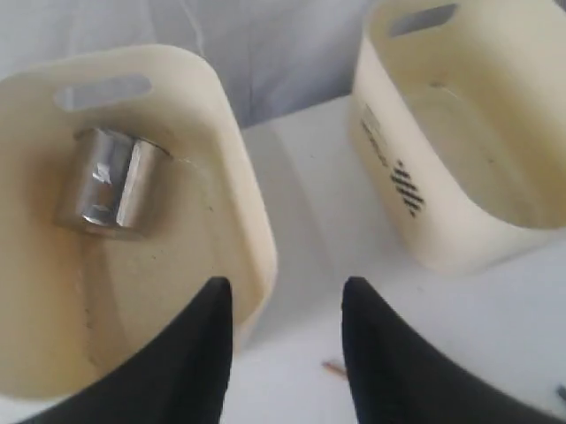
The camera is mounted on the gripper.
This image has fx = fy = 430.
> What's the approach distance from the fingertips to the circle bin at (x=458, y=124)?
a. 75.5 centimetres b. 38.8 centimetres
b
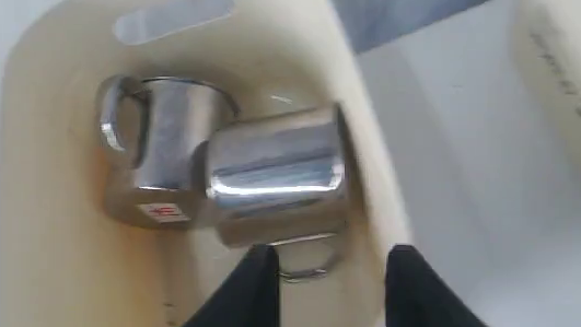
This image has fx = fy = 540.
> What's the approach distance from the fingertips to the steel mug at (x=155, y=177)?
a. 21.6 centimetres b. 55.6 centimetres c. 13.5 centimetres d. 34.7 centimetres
a
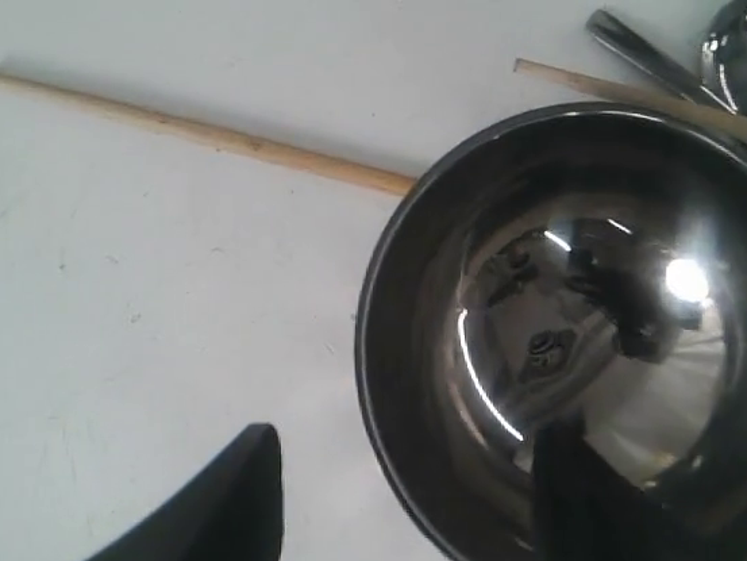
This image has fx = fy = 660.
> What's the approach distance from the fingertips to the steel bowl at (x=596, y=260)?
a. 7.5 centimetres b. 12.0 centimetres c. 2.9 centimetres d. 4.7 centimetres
a
